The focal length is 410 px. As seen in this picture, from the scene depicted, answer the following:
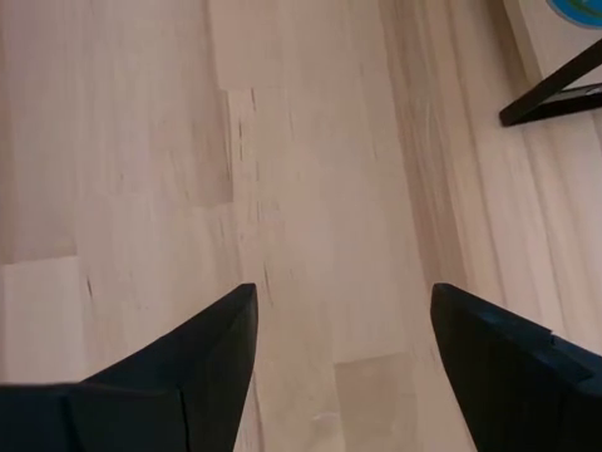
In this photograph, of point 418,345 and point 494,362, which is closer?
point 494,362

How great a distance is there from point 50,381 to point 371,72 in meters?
0.269

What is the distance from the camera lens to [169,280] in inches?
9.44

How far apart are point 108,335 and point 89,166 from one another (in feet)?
0.330

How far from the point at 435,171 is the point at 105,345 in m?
0.227

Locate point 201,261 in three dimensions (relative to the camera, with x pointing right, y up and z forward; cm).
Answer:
(-5.9, -2.1, 24.3)

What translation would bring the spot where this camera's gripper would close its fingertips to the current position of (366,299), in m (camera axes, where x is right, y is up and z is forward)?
(0.027, -0.026, 0.140)

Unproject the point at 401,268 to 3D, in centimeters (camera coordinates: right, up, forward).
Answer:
(6.3, -2.6, 25.3)

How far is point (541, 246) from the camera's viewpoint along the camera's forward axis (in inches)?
10.37

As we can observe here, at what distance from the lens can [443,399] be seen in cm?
24.3

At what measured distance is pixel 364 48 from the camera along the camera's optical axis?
10.76 inches

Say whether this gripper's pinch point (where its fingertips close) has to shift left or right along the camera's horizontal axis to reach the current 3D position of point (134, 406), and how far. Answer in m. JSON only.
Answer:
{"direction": "left", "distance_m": 0.032}

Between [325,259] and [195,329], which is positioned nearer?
[195,329]

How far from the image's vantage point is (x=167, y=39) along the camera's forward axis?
0.861 ft

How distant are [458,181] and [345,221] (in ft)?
0.267

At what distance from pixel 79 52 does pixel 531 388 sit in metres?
0.293

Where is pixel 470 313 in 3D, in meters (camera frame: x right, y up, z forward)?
(0.036, -0.018, 0.084)

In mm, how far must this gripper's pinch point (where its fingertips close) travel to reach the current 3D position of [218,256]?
149

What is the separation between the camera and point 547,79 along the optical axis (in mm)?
223

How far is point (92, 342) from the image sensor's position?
0.231m

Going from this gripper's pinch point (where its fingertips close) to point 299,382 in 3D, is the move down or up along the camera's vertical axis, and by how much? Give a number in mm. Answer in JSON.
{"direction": "down", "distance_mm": 73}

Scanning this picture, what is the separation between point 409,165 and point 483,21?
12.3cm

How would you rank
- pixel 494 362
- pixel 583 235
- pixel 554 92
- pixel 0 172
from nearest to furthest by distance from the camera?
pixel 494 362
pixel 554 92
pixel 0 172
pixel 583 235

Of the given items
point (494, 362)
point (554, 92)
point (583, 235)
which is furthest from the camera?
point (583, 235)

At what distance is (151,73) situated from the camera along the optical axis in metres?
0.258

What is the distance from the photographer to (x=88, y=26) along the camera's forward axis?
0.259 m

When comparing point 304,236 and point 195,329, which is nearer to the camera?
point 195,329
